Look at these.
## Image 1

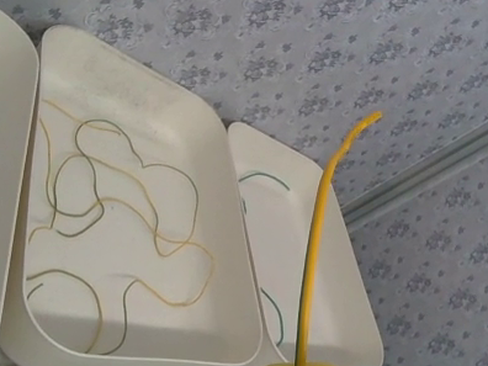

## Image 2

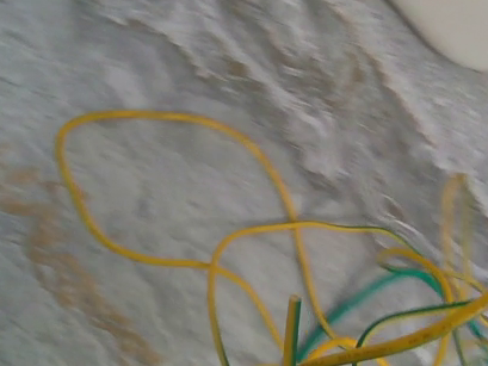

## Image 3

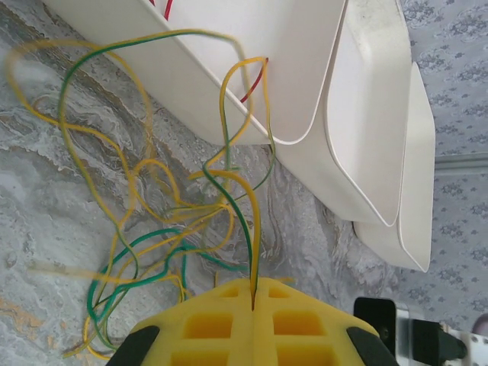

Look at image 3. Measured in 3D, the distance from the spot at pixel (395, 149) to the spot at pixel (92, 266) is 17.7in.
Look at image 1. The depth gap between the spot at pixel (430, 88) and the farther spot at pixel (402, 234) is 7.3in.
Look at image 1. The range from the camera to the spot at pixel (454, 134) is 33.1in.
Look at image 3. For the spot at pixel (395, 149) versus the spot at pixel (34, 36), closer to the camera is the spot at pixel (34, 36).
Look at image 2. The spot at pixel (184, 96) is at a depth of 5.6in.
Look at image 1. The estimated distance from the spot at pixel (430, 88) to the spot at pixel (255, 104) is 10.8in.
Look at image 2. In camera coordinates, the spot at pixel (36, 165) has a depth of 4.7in.
